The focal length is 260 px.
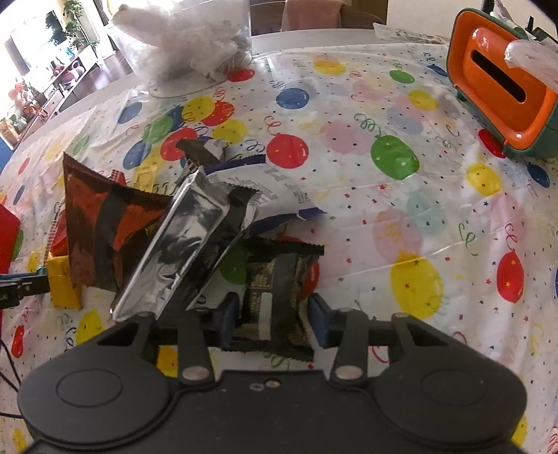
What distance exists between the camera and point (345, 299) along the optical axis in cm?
16.7

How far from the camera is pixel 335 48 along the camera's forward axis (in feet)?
1.124

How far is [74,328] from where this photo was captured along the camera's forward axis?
175mm

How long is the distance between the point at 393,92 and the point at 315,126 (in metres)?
0.132

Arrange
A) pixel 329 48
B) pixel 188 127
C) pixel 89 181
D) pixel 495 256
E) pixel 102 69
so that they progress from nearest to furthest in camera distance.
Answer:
pixel 89 181
pixel 495 256
pixel 188 127
pixel 329 48
pixel 102 69

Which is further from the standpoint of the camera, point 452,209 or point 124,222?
point 452,209

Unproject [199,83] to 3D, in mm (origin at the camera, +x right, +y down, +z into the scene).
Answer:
(-107, -223, 317)

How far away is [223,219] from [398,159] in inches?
6.76

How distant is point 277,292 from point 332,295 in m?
0.057

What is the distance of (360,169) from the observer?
0.215 meters

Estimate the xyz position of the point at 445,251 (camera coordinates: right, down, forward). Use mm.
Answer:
(132, 10, 168)

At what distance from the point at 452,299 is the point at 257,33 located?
2.440ft

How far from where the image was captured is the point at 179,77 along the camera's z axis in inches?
12.88

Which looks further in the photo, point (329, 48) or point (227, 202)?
point (329, 48)

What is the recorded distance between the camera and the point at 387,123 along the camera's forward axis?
240 mm

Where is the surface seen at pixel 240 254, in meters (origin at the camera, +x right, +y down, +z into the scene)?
(-0.024, 0.012, 0.189)

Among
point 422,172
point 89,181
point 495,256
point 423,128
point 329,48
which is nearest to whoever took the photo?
point 89,181

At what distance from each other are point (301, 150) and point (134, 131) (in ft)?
0.749

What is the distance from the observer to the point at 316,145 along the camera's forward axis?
234 mm

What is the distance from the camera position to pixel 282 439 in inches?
1.49

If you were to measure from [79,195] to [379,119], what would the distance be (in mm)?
280

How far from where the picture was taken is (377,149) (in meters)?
0.224

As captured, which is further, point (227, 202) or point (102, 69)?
point (102, 69)
